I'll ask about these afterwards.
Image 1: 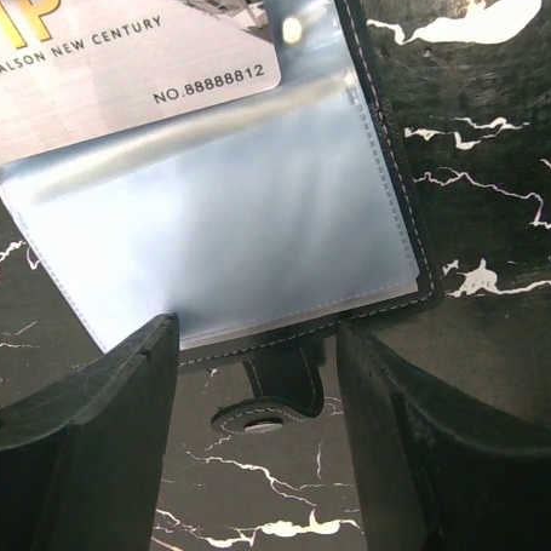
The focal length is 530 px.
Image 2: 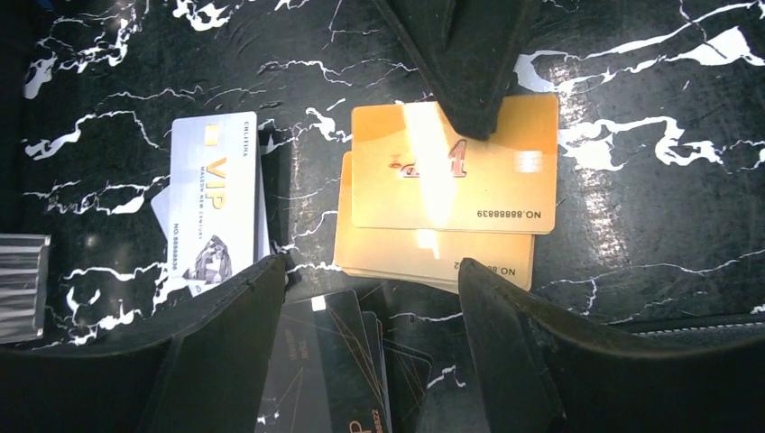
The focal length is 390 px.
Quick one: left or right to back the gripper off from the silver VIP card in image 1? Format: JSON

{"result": "right"}

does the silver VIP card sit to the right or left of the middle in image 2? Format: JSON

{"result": "left"}

